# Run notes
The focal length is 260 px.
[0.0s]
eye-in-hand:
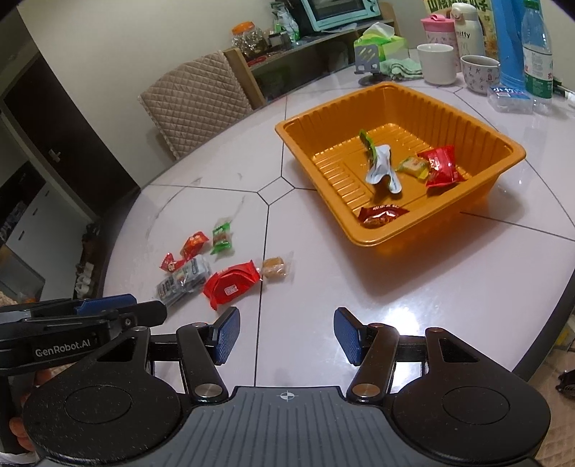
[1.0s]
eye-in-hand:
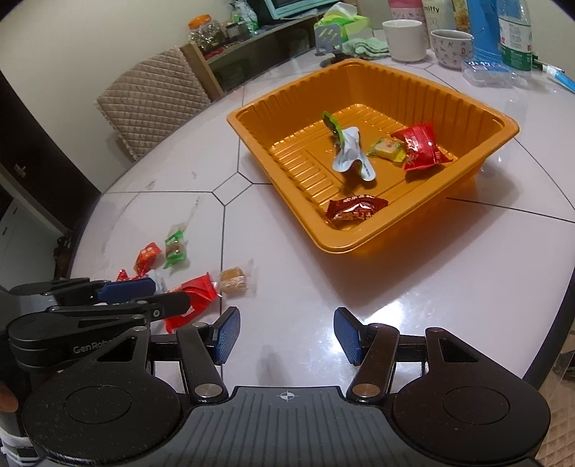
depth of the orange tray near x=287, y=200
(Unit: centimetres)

19.1

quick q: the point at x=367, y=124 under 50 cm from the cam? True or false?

true

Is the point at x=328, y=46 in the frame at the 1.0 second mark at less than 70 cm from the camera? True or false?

true

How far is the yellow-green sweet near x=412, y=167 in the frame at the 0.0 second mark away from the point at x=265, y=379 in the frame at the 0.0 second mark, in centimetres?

28.8

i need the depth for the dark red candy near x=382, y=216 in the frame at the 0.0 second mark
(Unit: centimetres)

26.3

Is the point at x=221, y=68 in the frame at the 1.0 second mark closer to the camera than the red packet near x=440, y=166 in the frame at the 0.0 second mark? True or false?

false

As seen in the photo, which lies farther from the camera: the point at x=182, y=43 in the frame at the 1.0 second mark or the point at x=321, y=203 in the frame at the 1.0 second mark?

point at x=182, y=43 in the frame at the 1.0 second mark

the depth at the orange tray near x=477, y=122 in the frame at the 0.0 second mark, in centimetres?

22.6

